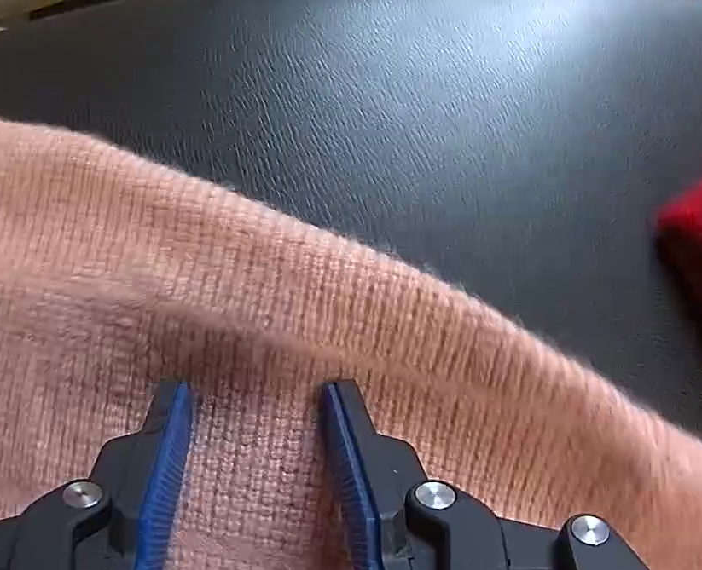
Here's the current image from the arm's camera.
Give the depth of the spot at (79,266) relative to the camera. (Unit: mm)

About 126mm.

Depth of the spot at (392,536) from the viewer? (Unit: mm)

That's 77mm.

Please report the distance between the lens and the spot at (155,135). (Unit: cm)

I'd say 16.8cm.

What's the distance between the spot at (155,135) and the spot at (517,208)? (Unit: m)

~0.125m

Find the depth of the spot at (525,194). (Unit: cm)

The spot at (525,194) sits about 16.7cm away.

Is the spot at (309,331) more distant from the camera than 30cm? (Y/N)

N

